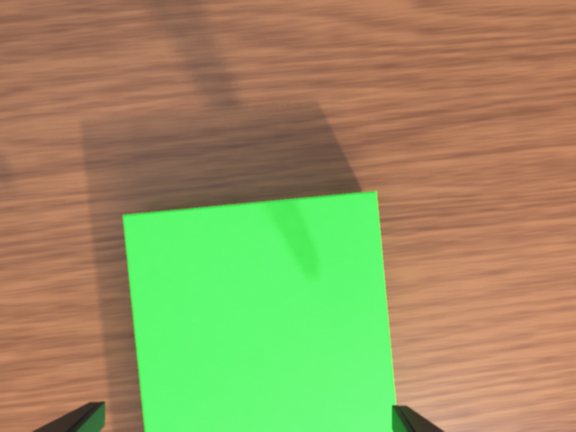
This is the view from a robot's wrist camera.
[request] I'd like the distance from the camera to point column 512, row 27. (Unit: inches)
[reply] 7.7
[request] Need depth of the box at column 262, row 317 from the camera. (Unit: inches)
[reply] 6.7
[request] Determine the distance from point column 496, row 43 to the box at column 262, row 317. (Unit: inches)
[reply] 5.9
